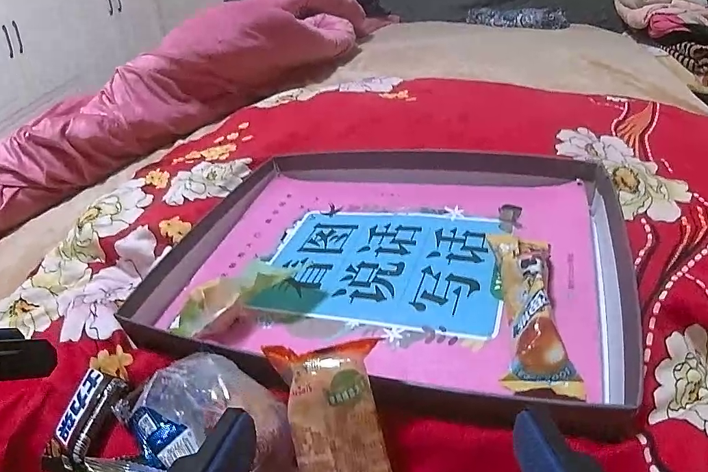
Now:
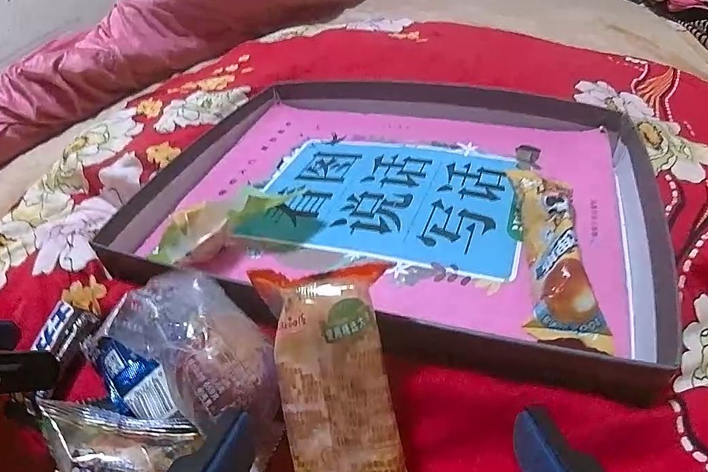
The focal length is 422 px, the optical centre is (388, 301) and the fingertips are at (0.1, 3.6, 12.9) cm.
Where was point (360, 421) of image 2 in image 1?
[361, 469]
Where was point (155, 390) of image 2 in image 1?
[184, 446]
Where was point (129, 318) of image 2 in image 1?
[161, 390]
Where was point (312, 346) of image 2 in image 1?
[318, 409]
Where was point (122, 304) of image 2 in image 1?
[154, 379]
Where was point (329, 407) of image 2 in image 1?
[335, 458]
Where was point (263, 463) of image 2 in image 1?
out of view
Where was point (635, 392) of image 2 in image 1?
[602, 431]
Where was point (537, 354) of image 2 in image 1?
[512, 404]
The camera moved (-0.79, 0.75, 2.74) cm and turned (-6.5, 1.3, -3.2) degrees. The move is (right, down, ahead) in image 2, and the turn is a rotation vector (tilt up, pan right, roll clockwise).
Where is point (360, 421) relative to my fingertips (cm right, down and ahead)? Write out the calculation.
Same point in image 1: (361, 469)
Lens distortion: too large to triangulate
Estimated depth ~ 12.3 cm
Right of the camera = (x - centre x) * depth / focal length = (360 - 388) * 12.3 / 422 = -0.8 cm
Down from the camera = (y - centre y) * depth / focal length = (421 - 301) * 12.3 / 422 = 3.5 cm
From the fingertips = (right, down, depth) - fingertips = (-0.8, 3.5, 12.3) - (0.1, 3.6, 12.9) = (-0.9, -0.1, -0.6) cm
If I closed now, would that point be between the fingertips? yes
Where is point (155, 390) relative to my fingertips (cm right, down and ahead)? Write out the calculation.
Same point in image 1: (184, 446)
Lens distortion: noticeable, but triangulation still works here
Without the rotation = (184, 446) rotated by (6.5, -1.3, 3.2) degrees = (172, 384)
Shift in x = 172 - 155 = 17 px
Pixels from centre = 172 - 388 = -216 px
Depth = (focal length * move right - pixels from centre * move ahead) / shift = (422 * (-0.79) - (-216) * 2.74) / 17 = (-333.38 - (-591.84)) / 17 = 258.46 / 17 = 15.2 cm
Right of the camera ~ -9.6 cm
Down from the camera ~ 3.7 cm
From the fingertips = (right, down, depth) - fingertips = (-9.6, 3.7, 15.2) - (0.1, 3.6, 12.9) = (-9.7, 0.1, 2.3) cm
If I closed now, would that point be between the fingertips? no
